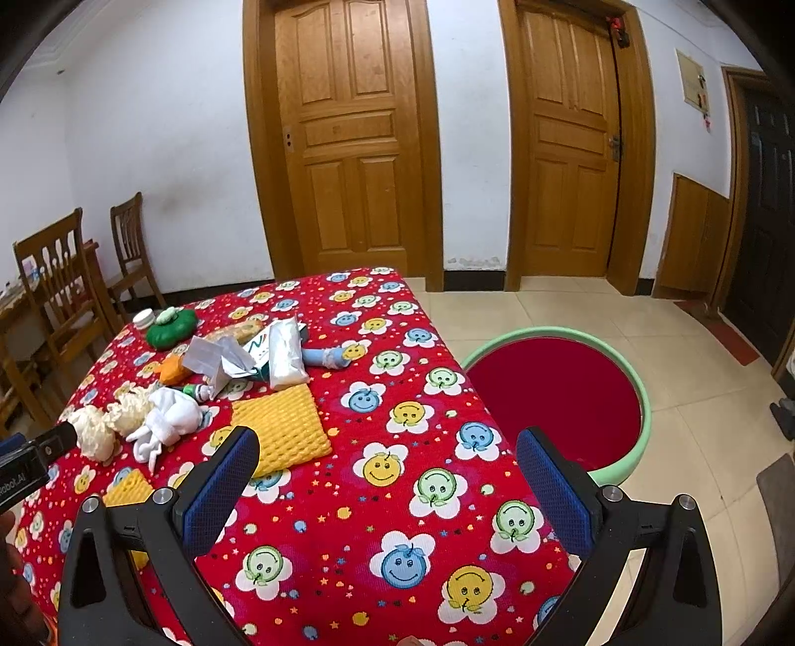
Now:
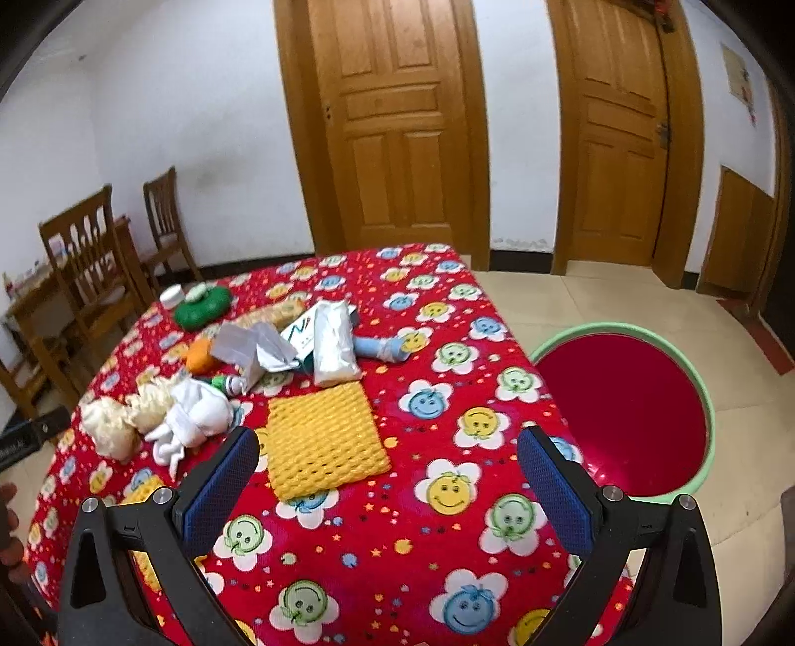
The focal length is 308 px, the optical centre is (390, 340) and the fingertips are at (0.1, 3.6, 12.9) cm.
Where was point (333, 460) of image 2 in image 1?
[285, 444]
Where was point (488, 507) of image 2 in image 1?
[415, 479]
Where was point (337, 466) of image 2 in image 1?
[287, 449]
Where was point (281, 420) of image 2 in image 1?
[242, 416]
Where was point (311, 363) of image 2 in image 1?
[267, 371]
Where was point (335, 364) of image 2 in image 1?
[286, 370]
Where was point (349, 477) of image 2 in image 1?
[298, 458]
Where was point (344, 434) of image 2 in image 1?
[293, 423]
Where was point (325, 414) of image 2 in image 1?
[278, 409]
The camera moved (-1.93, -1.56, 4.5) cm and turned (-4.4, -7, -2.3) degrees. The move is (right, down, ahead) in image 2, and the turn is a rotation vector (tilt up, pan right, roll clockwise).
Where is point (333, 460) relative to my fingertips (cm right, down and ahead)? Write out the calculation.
Same point in image 1: (285, 444)
Lens distortion: small
With the camera's turn undone = (285, 444) rotated by (4.4, 7, 2.3) degrees = (324, 412)
Shift in y = 412 - 460 = -48 px
Pixels from centre = 412 - 340 = 72 px
Depth = (focal length * move down - pixels from centre * move ahead) / shift = (308 * (-1.56) - 72 * 4.5) / (-48) = (-480.48 - 324) / (-48) = -804.48 / (-48) = 16.8 cm
Right of the camera ≈ -3.3 cm
Down from the camera ≈ 7.0 cm
Offset = (right, down, depth) - fingertips = (-3.3, 7.0, 16.8) - (0.1, 3.6, 12.9) = (-3.4, 3.4, 3.9) cm
Would closing now pinch that exact spot? no
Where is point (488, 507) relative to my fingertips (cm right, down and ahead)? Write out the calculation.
Same point in image 1: (415, 479)
Lens distortion: too large to triangulate
Estimated depth ≈ 15.1 cm
Right of the camera ≈ 5.6 cm
Down from the camera ≈ 9.5 cm
Offset = (right, down, depth) - fingertips = (5.6, 9.5, 15.1) - (0.1, 3.6, 12.9) = (5.5, 5.9, 2.2) cm
Would closing now pinch that exact spot? no
